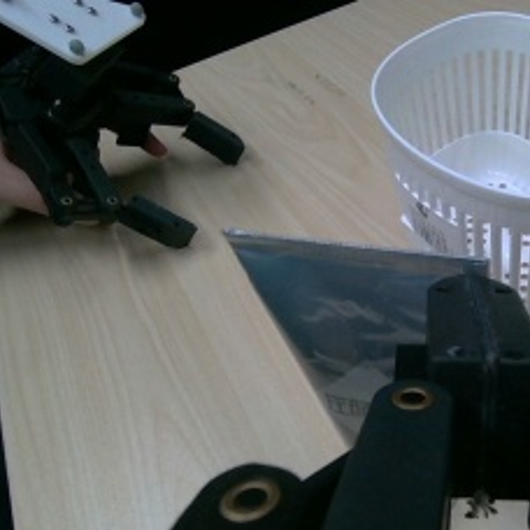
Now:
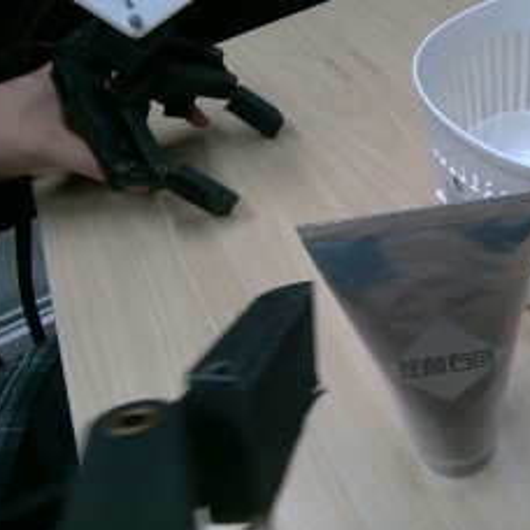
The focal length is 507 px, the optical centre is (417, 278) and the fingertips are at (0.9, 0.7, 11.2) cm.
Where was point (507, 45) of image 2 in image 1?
[470, 65]
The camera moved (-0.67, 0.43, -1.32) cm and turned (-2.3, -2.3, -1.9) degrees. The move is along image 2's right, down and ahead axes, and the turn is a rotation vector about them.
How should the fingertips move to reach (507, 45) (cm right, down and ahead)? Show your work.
In image 1: (470, 65)
Lens distortion: small
Corrected for the turn = (470, 65) rotated by (2.3, 2.3, 1.9) degrees = (499, 42)
Shift in x = 499 − 507 = -8 px, too small to triangulate
Estimated depth ≈ 29.2 cm
Right of the camera = (x − centre x) × depth / focal length = (507 − 417) × 29.2 / 507 = 5.2 cm
Down from the camera = (y − centre y) × depth / focal length = (45 − 278) × 29.2 / 507 = -13.4 cm
From the fingertips = (right, down, depth) − fingertips = (5.2, -13.4, 29.2) − (0.9, 0.7, 11.2) = (4.3, -14.1, 18.0) cm
Between the fingers? no
